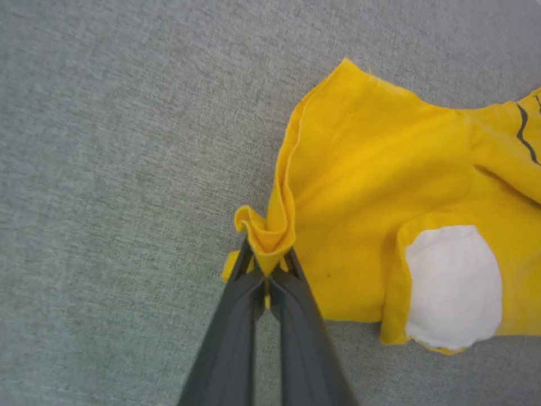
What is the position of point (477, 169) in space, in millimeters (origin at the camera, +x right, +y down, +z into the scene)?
(111, -18, 144)

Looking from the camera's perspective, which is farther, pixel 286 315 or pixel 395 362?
pixel 395 362

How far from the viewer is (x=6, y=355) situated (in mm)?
96

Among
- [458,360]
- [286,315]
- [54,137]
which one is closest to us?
[286,315]

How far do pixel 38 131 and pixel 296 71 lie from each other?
0.350 ft

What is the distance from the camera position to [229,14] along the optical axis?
0.123 metres

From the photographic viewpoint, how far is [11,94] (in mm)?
97

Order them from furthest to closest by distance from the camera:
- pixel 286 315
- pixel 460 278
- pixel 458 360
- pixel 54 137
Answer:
pixel 458 360 > pixel 460 278 > pixel 54 137 > pixel 286 315

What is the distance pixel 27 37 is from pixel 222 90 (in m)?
0.075

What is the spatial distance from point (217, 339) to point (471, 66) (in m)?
0.213

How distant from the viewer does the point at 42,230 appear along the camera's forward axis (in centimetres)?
9.9

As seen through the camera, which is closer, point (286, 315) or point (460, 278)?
point (286, 315)

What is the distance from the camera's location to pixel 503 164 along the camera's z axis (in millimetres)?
143

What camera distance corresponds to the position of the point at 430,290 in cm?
11.7

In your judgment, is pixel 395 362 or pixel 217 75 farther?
pixel 395 362

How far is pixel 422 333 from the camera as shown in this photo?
0.123 metres

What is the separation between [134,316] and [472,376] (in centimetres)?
18.3

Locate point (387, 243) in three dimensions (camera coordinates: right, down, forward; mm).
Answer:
(55, 19, 129)

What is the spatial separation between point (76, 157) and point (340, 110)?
0.106 metres

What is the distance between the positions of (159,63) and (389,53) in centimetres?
11.9

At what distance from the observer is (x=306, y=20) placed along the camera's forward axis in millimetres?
134

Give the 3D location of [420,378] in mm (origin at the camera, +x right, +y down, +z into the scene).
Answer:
(79, 93, 143)

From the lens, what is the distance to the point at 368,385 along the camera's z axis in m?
0.135
